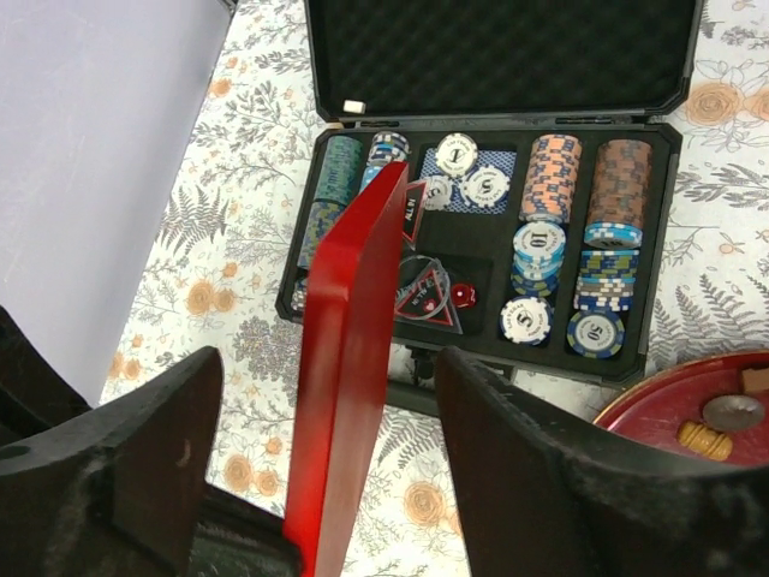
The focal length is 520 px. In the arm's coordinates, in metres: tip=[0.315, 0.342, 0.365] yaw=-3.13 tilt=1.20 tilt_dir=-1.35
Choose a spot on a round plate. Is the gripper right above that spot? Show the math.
Round plate: pixel (645, 415)
Going straight down, the gripper lands at: (327, 358)
Error right in the picture: about 0.088 m
Error up in the picture: about -0.006 m
Picture right, in the arm's axes = (cos(yaw), sin(yaw)) = (cos(-3.13), sin(-3.13)) = (-1.000, -0.012)
Picture up, in the arm's axes = (-sin(yaw), cos(yaw)) = (0.012, -1.000)
Move = error right * picture right + error up * picture up = 0.088 * (-1.000, -0.012) + (-0.006) * (0.012, -1.000) = (-0.088, 0.005) m
New position = tip + move = (0.315, 0.342) + (-0.088, 0.005) = (0.227, 0.347) m
Length of the move = sqrt((-0.088)^2 + 0.005^2) = 0.088 m
Lined up (within 0.02 m)? 0.088 >= 0.02, so no
